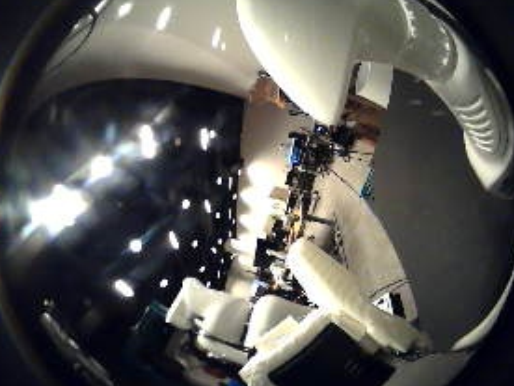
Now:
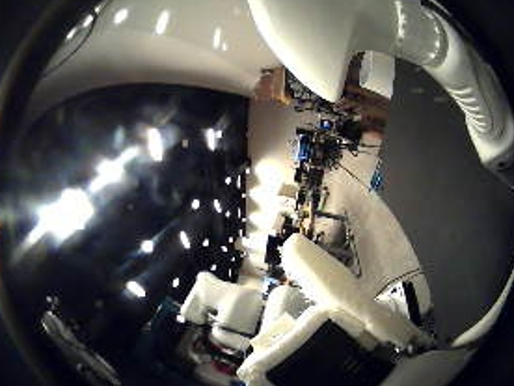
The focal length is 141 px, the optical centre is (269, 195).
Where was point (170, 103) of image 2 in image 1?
[167, 101]
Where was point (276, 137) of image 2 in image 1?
[269, 139]
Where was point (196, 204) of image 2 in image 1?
[186, 204]
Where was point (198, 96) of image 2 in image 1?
[193, 94]
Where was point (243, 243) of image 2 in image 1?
[232, 245]
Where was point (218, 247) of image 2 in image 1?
[208, 248]
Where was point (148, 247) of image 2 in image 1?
[136, 246]
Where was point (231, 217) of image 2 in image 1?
[222, 218]
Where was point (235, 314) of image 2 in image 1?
[221, 319]
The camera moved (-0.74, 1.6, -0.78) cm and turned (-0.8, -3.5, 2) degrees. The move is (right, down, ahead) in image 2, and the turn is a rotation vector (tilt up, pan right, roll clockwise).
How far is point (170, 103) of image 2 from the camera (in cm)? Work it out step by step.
In image 1: (167, 101)
Lens distortion: too large to triangulate
Estimated depth ≈ 249.9 cm
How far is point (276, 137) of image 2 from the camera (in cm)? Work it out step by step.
In image 1: (269, 139)
Lens distortion: small
With the camera's turn undone = (269, 139) rotated by (0.8, 3.5, -2) degrees = (276, 137)
Disparity in x = 276 - 276 = 0 px, too small to triangulate
Estimated depth ≈ 526.9 cm
